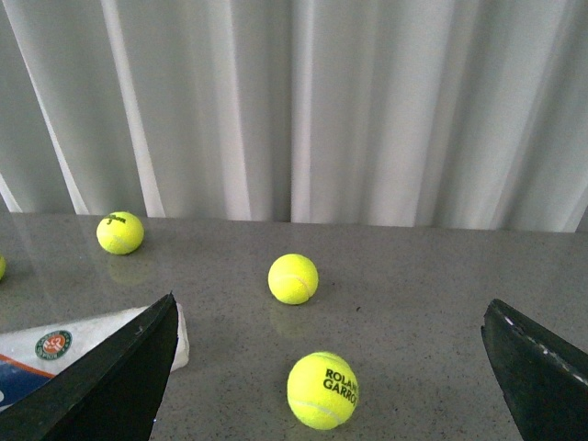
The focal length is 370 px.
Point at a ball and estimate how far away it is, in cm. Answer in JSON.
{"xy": [323, 390], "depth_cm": 32.1}
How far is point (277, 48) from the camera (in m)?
0.567
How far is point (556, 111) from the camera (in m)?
0.605
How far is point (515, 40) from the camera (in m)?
0.537
